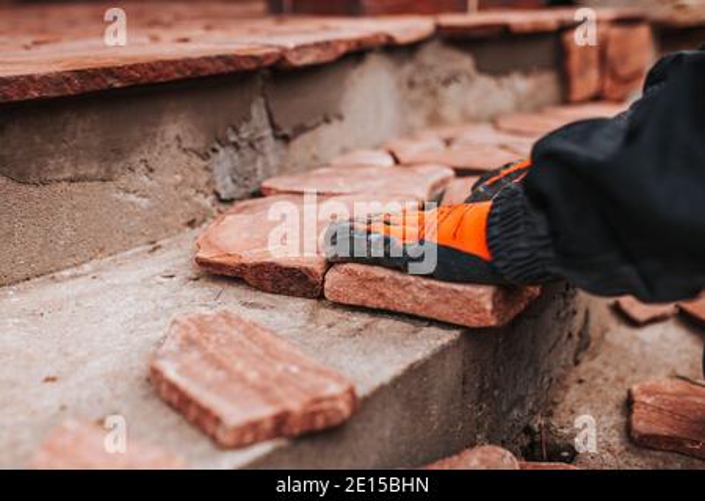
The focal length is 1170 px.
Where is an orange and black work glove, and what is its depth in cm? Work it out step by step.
Pixel: (453, 241)
Opposite edges: (328, 241), (549, 241)
Size in the image = 549 - 328 = 221 px
True size ~ 18.1 cm
Distance = focal length * true size / size in the image = 1170 * 18.1 / 221 = 95.8 cm
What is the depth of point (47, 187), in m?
1.084
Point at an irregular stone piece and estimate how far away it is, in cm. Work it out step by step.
Pixel: (281, 240)
Opposite edges: (198, 263), (414, 202)
Size in the image = sqrt((414 - 198)**2 + (263 - 202)**2) = 224 px
True size ~ 20.8 cm
Distance = focal length * true size / size in the image = 1170 * 20.8 / 224 = 108.6 cm
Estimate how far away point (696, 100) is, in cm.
87.9
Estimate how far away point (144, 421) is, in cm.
84.8
